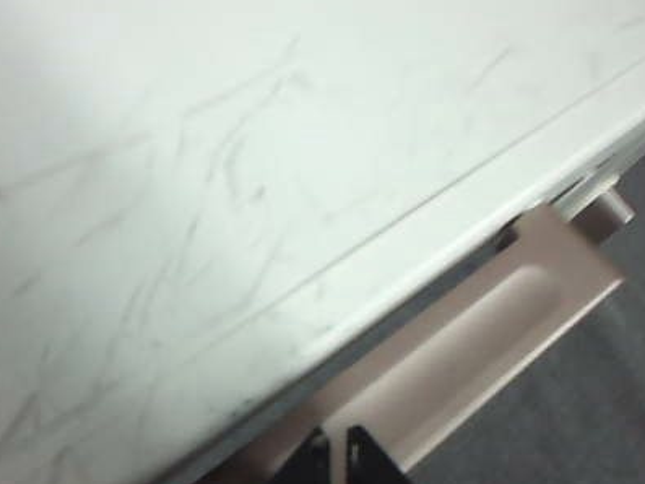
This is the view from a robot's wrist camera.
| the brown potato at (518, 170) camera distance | brown potato not found |
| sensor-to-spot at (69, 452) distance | 11.7 centimetres |
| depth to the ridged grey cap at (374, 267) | not in the image |
